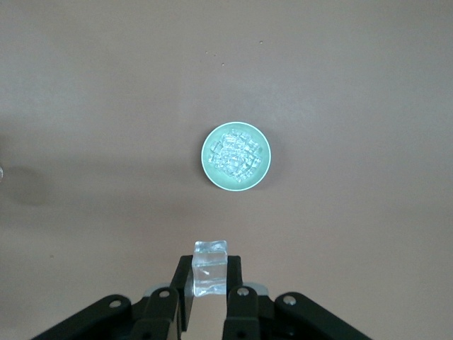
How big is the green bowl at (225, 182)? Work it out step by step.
Physical size ≈ 13.6 cm
Opposite edges: (201, 156), (270, 156)
Size in pixels = 270 − 201 = 69 px
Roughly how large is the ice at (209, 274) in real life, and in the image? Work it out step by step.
Physical size ≈ 2.7 cm
Opposite edges: (209, 241), (210, 293)
Size in pixels = √((210 − 209)² + (293 − 241)²) = 52 px
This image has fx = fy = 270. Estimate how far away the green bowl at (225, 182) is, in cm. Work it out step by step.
Distance = focal length × physical size ÷ size in pixels = 270 × 13.6 ÷ 69 = 53.2 cm
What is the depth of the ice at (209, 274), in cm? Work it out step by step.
Distance = focal length × physical size ÷ size in pixels = 270 × 2.7 ÷ 52 = 14.0 cm
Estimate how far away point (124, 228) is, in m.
0.598
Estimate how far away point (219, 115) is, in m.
0.568
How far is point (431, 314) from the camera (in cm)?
65.0
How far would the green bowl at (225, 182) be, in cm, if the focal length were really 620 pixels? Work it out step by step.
Distance = focal length × physical size ÷ size in pixels = 620 × 13.6 ÷ 69 = 122.2 cm
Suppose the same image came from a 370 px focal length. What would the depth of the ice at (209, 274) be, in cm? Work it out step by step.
Distance = focal length × physical size ÷ size in pixels = 370 × 2.7 ÷ 52 = 19.2 cm
